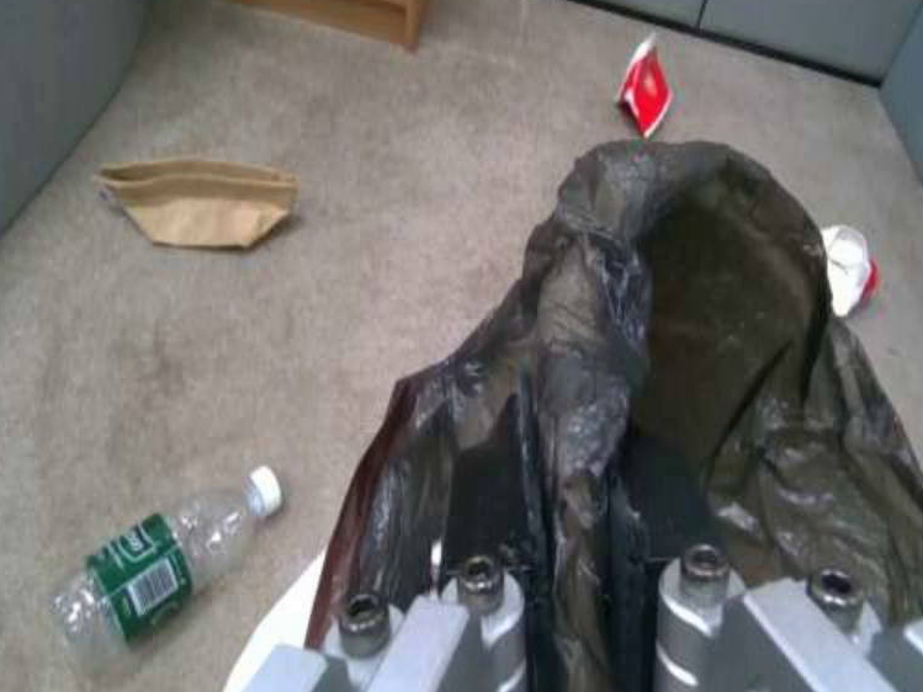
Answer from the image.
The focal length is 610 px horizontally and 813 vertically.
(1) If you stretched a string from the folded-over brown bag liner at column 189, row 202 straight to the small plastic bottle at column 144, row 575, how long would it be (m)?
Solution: 0.404
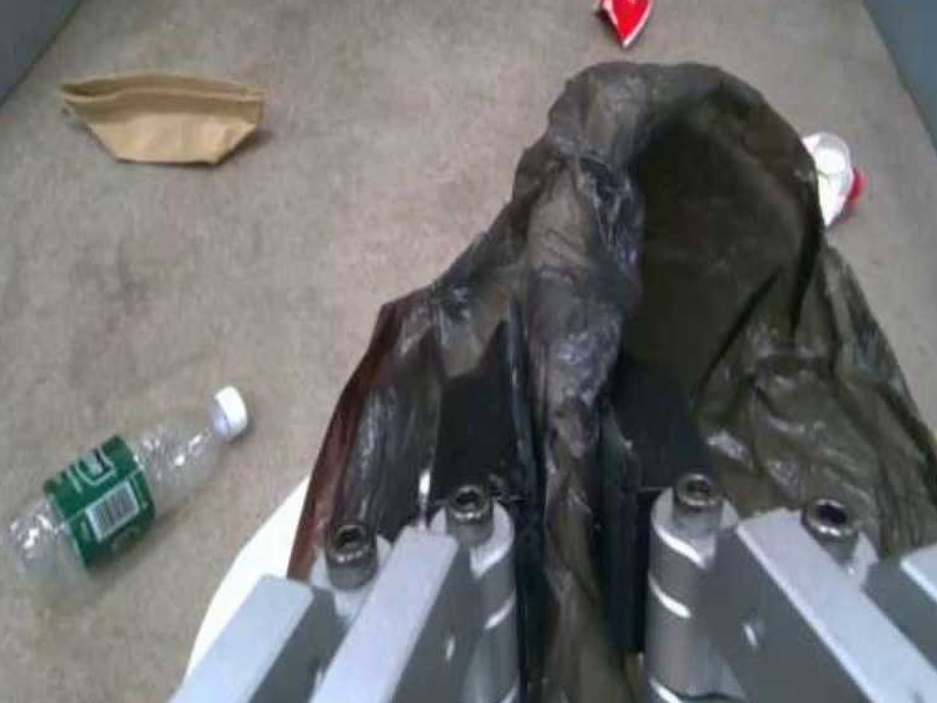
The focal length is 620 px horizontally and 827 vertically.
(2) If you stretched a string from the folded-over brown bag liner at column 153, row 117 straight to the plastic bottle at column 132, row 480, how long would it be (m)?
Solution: 0.392
